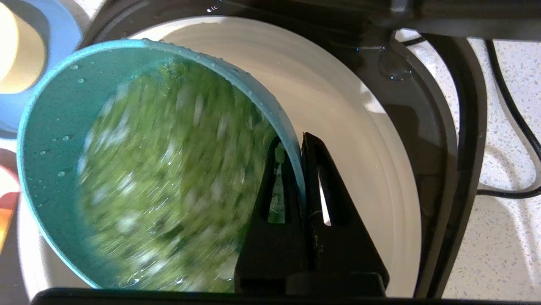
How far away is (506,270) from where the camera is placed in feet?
0.892

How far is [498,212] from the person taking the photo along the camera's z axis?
273mm

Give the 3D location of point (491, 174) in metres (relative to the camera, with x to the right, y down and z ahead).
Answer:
(0.224, 0.023, 0.273)

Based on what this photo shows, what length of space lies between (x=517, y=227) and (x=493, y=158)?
7.3 centimetres

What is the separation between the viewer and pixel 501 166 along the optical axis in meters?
0.272

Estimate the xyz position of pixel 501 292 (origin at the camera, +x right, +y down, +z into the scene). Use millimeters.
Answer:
(235, 143, 274)

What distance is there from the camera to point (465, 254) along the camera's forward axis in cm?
27.8

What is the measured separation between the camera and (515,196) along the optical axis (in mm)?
272

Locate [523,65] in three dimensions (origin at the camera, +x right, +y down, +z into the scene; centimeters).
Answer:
(25.1, -8.7, 26.7)

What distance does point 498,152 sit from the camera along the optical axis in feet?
0.892

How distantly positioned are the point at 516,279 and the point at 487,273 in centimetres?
2.6

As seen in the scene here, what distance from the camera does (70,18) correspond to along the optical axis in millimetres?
354

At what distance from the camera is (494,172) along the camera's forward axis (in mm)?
273

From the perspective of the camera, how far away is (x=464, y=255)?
278 mm
